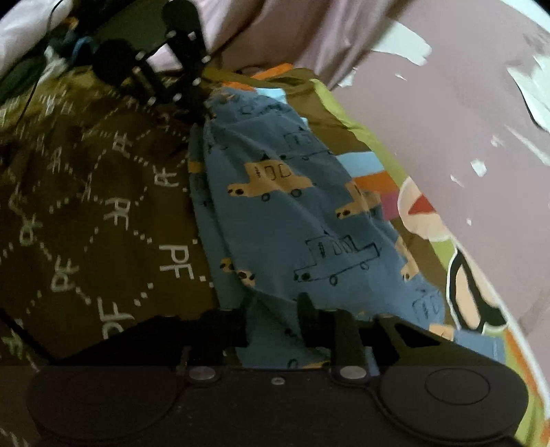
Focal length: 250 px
Quick one: depth of the surface at (254,182)? Give it in m. Answer in a sentence.
Answer: The surface at (254,182) sits about 0.249m away.
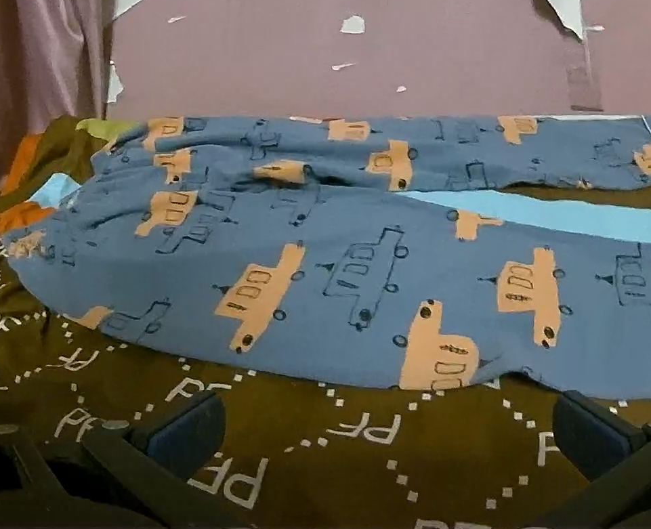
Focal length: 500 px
Quick one: depth of the surface at (603,302)? Give it in m. Answer in a sentence.
Answer: The surface at (603,302) sits about 0.286m away.
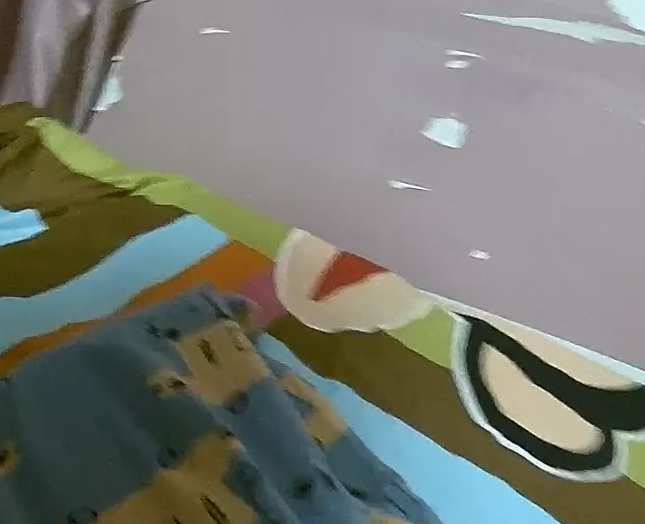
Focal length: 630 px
Quick one: depth of the surface at (465,318)? Give it in m. Answer in a sentence.
Answer: The surface at (465,318) sits about 0.406m away.
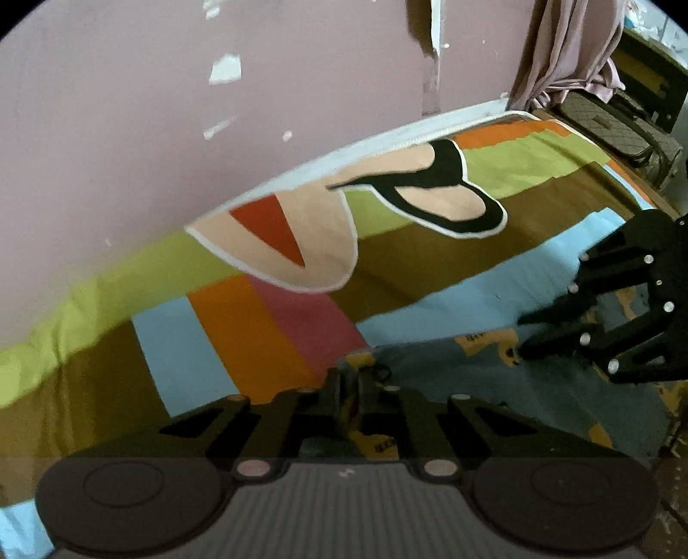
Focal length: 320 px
Quick one: depth of the surface at (171,293)? Give it in m. Answer in a sentence.
Answer: The surface at (171,293) sits about 0.183m away.
